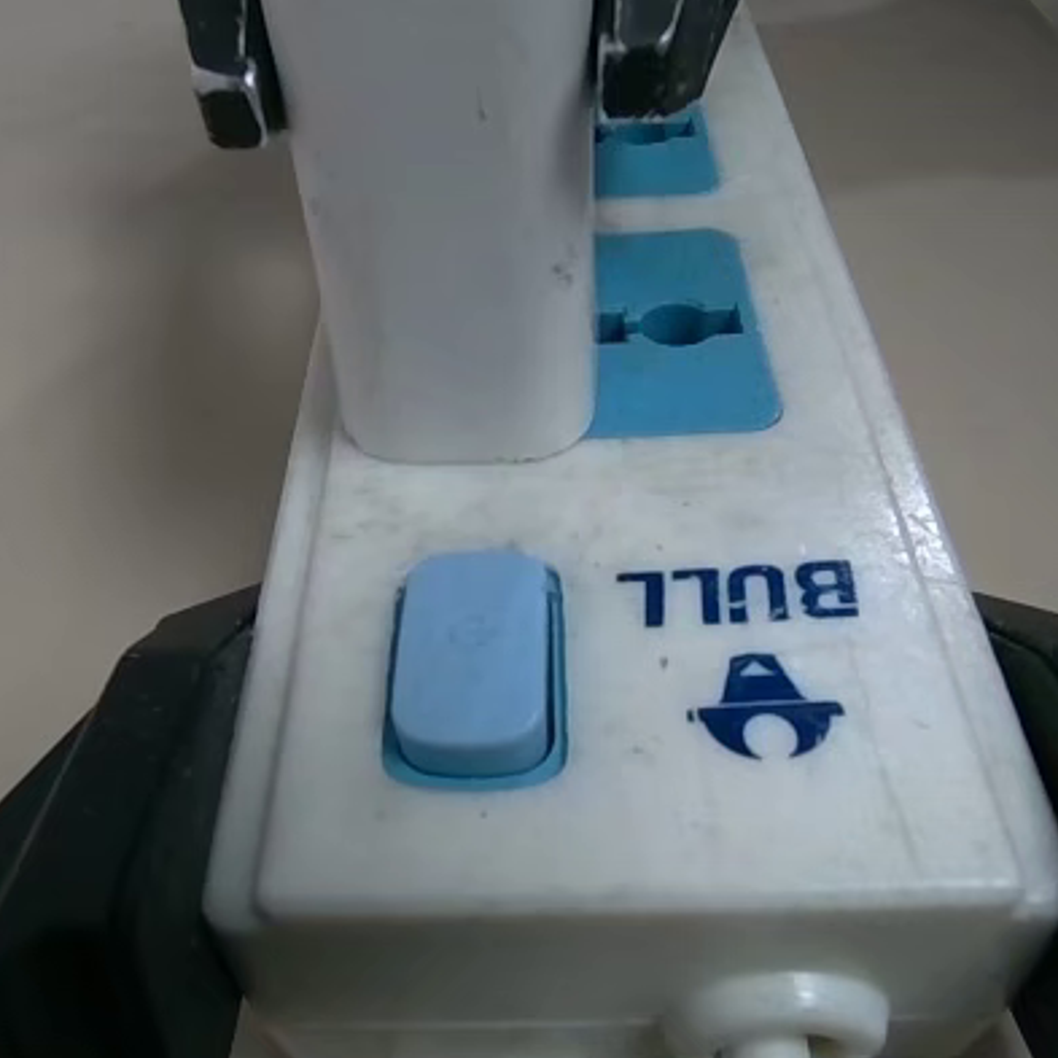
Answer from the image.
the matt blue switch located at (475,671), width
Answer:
Approx. 1.2 cm.
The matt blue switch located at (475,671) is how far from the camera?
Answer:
Approx. 7.4 cm.
